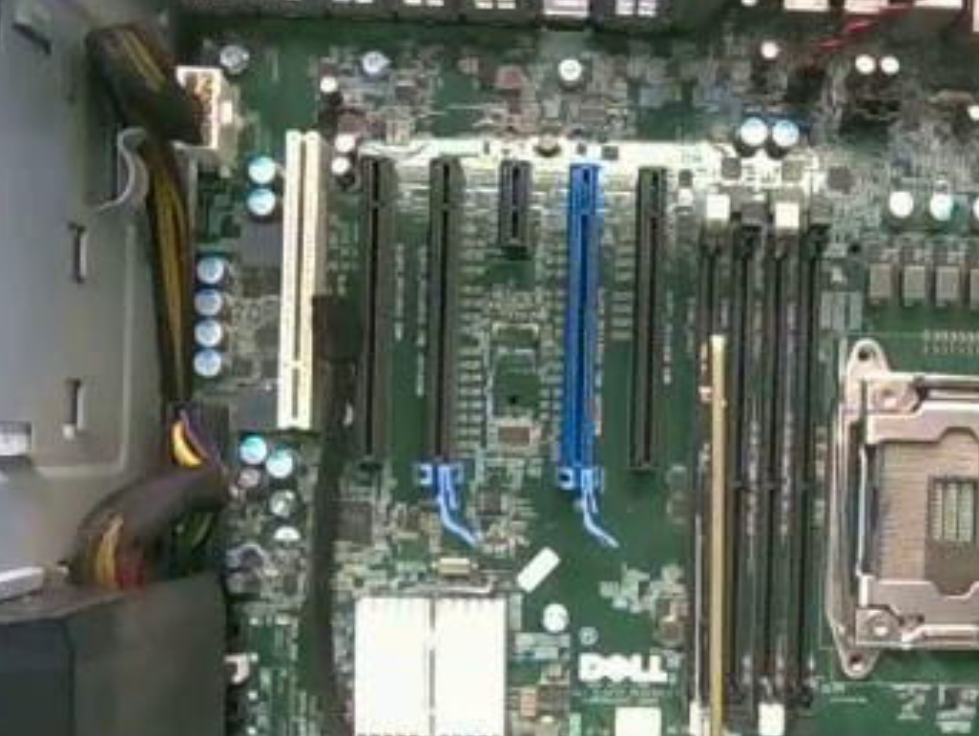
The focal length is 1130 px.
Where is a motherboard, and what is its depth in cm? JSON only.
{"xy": [863, 256], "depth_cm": 34.5}
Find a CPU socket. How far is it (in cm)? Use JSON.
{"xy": [951, 471], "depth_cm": 34.5}
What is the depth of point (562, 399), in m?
0.34
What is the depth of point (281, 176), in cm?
33.2
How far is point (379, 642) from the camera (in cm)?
33.2
